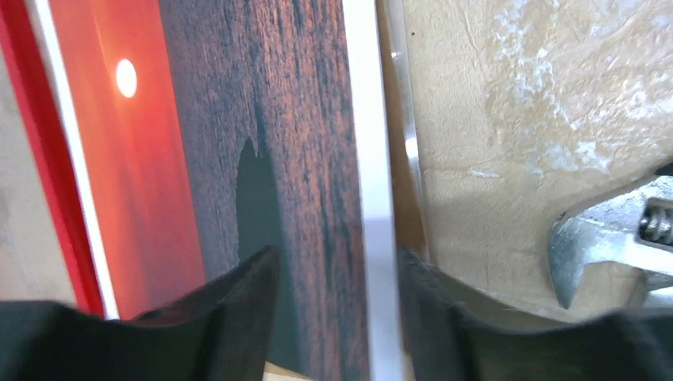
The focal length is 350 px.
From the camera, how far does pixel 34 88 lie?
0.304m

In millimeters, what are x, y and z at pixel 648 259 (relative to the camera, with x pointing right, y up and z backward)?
(106, -22, -118)

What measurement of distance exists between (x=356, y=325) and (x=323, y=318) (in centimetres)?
2.2

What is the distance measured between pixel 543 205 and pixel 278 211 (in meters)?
0.136

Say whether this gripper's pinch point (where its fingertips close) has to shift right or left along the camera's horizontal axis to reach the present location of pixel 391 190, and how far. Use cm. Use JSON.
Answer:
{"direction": "right", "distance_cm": 2.6}

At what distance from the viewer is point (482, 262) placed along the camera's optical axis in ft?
0.513

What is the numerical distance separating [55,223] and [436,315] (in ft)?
1.164

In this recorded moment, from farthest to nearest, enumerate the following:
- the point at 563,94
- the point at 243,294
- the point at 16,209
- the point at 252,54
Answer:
1. the point at 16,209
2. the point at 252,54
3. the point at 563,94
4. the point at 243,294

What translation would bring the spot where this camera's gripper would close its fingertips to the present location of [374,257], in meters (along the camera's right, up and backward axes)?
(0.019, -0.006, -0.031)

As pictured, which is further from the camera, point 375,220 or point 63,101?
point 63,101

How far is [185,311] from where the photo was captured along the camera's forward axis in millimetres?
75

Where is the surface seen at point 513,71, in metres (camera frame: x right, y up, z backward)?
(0.069, 0.050, -0.138)

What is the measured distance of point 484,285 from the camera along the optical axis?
0.157 m

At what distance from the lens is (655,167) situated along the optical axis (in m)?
0.122

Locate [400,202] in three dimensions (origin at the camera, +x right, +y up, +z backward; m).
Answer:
(0.028, -0.004, -0.168)

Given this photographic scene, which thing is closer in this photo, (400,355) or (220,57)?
(400,355)

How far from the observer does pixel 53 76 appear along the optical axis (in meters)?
0.308

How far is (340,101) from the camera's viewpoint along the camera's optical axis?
0.575ft

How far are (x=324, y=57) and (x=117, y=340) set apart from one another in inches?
6.34

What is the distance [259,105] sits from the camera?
0.200 metres

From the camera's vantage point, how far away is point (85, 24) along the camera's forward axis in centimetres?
26.4

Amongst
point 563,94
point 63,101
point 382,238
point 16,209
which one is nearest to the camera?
point 563,94

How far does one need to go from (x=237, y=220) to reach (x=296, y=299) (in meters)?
0.063

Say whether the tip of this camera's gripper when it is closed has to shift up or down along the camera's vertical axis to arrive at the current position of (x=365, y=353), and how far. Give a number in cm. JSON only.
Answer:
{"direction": "down", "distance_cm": 6.2}

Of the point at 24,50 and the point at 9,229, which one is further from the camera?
the point at 9,229

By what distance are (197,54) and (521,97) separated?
0.189 metres

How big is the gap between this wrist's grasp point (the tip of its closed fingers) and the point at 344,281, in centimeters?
4.8
